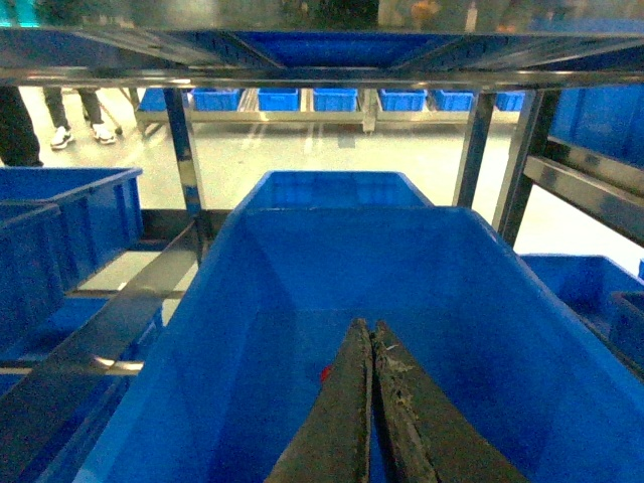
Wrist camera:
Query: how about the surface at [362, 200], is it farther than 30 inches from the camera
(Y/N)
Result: Y
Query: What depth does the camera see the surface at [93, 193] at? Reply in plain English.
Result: It's about 29.5 inches away.
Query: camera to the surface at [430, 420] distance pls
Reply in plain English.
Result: 2.7 inches.
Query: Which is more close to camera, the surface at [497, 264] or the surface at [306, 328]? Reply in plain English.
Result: Looks like the surface at [497, 264].
